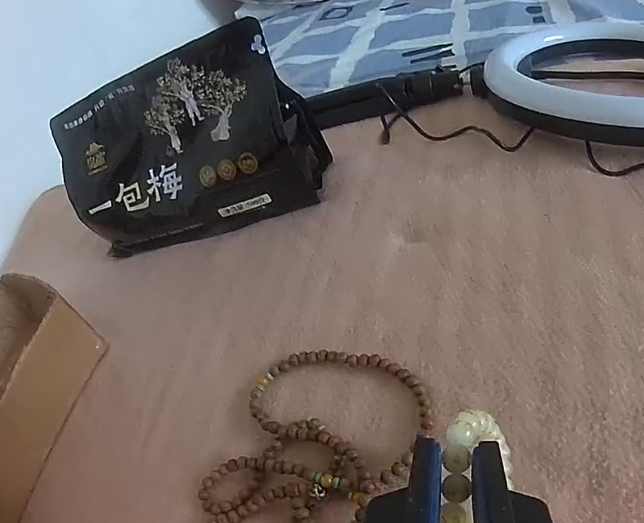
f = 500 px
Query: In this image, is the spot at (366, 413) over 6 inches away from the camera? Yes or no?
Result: yes
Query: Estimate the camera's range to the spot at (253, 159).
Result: About 0.366 metres from the camera.
